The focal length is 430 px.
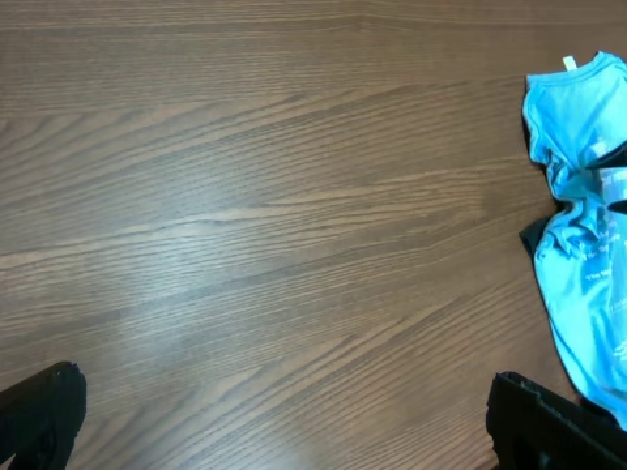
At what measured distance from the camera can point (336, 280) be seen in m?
0.477

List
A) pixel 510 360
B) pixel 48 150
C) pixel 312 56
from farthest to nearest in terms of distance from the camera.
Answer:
pixel 510 360, pixel 312 56, pixel 48 150

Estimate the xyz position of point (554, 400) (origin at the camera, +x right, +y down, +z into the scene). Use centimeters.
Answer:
(4.3, 3.0, 7.8)

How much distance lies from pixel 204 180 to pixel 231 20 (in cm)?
19.7

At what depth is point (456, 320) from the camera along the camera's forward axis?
0.535 meters

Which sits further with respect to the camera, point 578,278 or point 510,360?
point 578,278

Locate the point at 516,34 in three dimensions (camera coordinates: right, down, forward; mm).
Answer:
(317, -314, 680)

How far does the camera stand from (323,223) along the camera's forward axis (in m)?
0.483

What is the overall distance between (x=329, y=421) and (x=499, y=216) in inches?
14.10

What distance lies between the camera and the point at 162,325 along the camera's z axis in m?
0.394

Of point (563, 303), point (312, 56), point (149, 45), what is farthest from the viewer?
point (563, 303)

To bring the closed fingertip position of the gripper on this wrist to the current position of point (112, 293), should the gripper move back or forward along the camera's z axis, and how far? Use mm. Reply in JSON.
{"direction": "forward", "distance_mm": 286}

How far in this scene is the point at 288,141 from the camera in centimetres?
48.3

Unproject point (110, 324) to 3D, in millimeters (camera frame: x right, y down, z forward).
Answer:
(-186, 82, 375)

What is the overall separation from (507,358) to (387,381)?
0.184 meters

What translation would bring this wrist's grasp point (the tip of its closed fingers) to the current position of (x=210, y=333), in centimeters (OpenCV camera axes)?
(-9.4, 6.3, 31.6)

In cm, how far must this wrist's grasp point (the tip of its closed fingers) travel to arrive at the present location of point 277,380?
35.5

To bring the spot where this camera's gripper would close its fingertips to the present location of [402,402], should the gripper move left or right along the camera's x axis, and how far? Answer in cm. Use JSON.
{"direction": "right", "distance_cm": 10.7}

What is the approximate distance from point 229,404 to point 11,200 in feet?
0.899

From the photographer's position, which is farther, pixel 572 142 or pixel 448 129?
pixel 572 142

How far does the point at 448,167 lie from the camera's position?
0.574 m

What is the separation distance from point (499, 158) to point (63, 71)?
0.554m

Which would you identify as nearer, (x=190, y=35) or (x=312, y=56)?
(x=190, y=35)

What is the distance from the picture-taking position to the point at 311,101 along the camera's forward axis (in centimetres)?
50.5

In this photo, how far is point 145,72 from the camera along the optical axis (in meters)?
0.429

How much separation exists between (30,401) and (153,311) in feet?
1.108

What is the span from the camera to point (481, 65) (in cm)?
63.5
